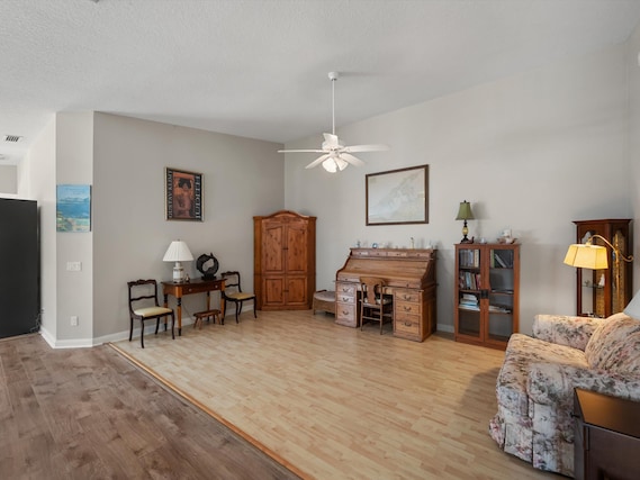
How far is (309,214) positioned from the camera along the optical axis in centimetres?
635

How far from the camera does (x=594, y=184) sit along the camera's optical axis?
11.5 feet

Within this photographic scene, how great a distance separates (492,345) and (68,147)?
19.9 feet

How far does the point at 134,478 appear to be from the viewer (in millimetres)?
1906

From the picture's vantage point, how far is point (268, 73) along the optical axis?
3604 mm

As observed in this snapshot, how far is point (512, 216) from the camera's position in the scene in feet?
13.2

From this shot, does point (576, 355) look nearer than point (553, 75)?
Yes

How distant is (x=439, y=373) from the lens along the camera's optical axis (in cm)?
327

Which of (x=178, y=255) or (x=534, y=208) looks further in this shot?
(x=178, y=255)

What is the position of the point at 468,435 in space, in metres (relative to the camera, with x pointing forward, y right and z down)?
(2.27, 1.04, 1.37)

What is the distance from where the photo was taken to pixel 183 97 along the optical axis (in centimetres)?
413

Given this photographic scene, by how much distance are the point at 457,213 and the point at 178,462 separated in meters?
4.12

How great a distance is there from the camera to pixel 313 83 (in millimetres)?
3884

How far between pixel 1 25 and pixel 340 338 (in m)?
4.62

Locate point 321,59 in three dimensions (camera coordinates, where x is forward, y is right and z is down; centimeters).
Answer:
(332, 1, -187)

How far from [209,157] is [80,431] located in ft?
14.0

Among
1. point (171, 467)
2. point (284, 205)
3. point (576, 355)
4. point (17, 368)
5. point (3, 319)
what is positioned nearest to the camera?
point (171, 467)

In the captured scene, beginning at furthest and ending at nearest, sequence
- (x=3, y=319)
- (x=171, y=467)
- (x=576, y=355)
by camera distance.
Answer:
(x=3, y=319) > (x=576, y=355) > (x=171, y=467)

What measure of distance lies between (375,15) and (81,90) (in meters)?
3.43

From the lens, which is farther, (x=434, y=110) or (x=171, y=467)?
(x=434, y=110)

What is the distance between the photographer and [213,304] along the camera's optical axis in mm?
5624

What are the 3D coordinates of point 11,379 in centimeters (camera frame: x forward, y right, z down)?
(325, -316, 143)

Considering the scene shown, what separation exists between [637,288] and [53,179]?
6.92 metres
